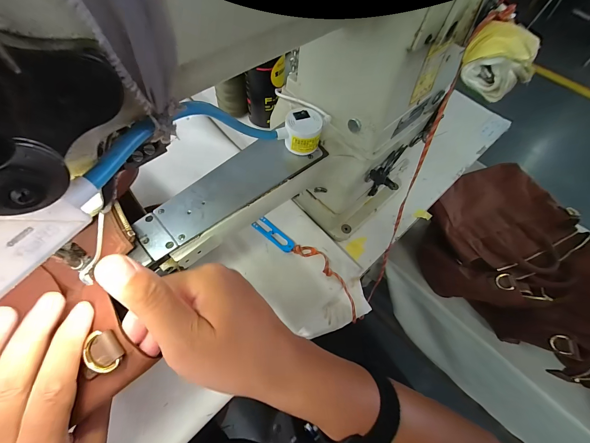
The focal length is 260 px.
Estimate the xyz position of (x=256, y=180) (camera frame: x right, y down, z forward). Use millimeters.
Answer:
(-37, -39, 254)

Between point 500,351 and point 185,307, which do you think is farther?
point 500,351

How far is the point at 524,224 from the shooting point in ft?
1.92

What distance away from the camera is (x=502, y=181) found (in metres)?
0.60

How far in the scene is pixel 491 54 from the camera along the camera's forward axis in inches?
6.26

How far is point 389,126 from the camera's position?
25.9 cm

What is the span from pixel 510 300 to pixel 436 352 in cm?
33.0

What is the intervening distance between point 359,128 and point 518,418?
2.766 feet

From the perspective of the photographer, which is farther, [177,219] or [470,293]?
[470,293]

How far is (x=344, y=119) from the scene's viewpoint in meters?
0.27

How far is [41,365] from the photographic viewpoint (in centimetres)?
16.3

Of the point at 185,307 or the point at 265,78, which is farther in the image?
the point at 265,78

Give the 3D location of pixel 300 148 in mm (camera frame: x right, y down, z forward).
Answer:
(6, -72, 262)

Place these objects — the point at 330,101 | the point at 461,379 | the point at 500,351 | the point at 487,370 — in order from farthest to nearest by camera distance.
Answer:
the point at 461,379 → the point at 487,370 → the point at 500,351 → the point at 330,101

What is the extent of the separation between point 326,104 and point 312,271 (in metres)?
0.20

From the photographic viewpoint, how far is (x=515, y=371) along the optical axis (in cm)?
53.0

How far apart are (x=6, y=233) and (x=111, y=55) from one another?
0.240 ft

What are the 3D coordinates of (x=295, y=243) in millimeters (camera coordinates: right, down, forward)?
(1, 31, 372)

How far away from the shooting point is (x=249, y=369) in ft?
0.52

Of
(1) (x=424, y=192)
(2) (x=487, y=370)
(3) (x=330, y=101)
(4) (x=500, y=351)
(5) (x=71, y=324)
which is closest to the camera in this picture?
(5) (x=71, y=324)

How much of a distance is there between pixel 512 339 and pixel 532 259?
0.539ft

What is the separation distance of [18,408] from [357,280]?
33.7 cm

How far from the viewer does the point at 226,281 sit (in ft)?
0.57
